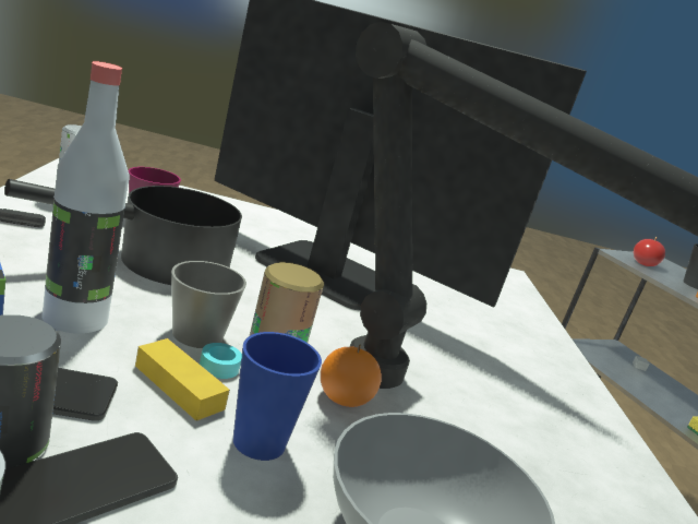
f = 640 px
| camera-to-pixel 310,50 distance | 103.9 centimeters |
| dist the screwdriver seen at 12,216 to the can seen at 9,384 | 54.7 centimeters |
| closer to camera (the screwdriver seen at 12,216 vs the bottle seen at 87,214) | the bottle |
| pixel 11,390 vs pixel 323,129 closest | pixel 11,390 |
